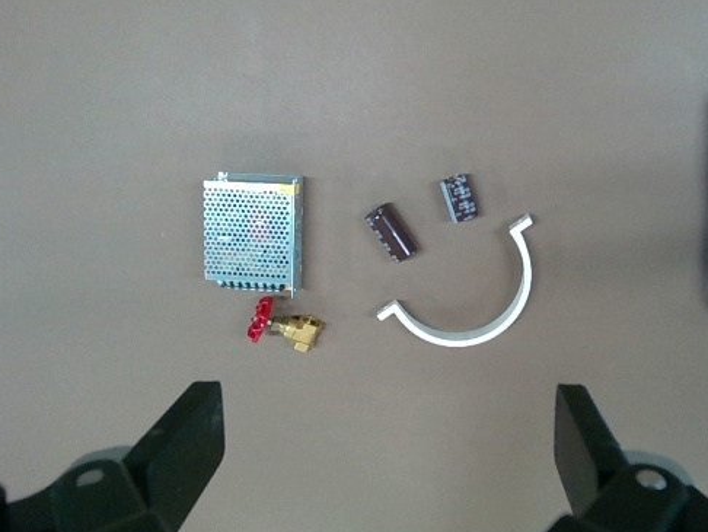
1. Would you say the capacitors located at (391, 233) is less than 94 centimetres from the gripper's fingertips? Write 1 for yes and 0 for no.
1
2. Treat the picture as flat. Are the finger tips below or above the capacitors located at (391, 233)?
below
